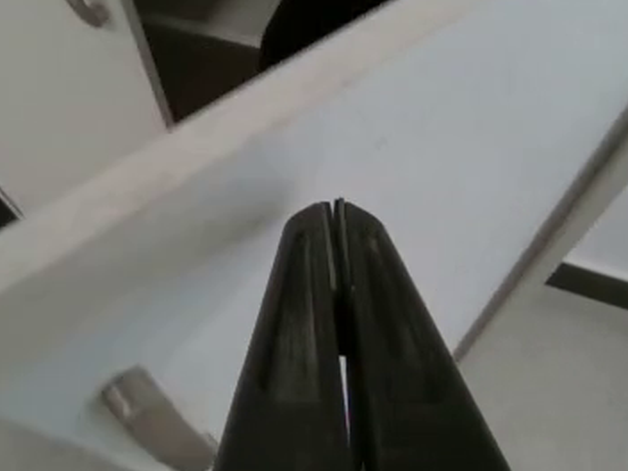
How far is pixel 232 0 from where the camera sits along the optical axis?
470 mm

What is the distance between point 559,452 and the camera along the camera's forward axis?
3.031 feet

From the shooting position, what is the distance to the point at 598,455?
3.012ft

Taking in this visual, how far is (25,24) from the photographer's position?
1.298 ft

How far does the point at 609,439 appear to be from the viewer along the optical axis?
3.047 feet

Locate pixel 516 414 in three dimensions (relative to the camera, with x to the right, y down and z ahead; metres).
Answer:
(0.328, 0.293, 0.955)

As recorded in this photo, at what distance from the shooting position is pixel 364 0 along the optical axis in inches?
17.96

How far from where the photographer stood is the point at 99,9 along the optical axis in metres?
0.360

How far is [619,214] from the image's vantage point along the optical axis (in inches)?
34.02

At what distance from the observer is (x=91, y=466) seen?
3.033 feet
